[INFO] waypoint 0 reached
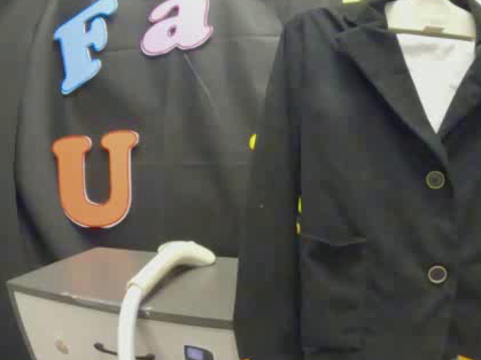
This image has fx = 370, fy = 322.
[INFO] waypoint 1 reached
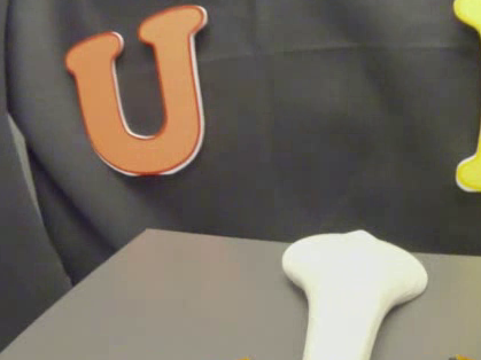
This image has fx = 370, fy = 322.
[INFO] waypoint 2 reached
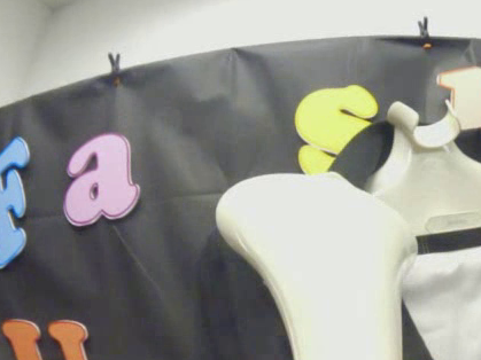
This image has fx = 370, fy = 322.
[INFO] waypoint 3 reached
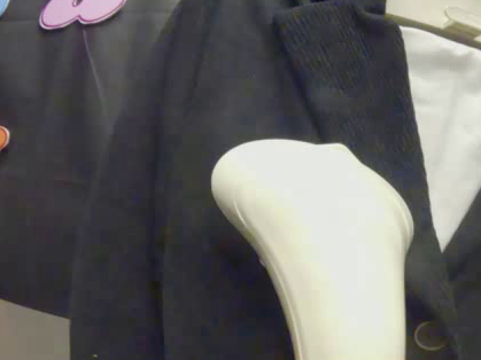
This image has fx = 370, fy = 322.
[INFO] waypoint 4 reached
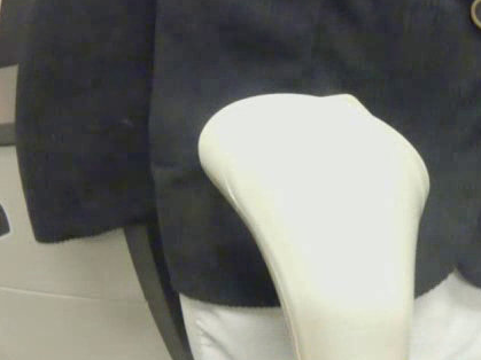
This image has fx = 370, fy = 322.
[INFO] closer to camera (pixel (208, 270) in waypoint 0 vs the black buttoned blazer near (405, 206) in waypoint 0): the black buttoned blazer near (405, 206) in waypoint 0
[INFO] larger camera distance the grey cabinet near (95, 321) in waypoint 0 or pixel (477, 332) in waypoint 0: the grey cabinet near (95, 321) in waypoint 0
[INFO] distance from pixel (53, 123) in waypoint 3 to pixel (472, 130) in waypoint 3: 0.738 meters
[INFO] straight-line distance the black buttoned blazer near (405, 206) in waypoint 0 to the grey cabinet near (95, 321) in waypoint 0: 0.483 meters
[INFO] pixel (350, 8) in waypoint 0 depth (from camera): 0.474 meters
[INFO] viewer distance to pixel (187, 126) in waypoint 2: 0.819 meters
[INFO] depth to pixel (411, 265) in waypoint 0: 0.371 meters
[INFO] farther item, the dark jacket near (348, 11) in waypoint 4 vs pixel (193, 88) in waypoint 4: pixel (193, 88) in waypoint 4
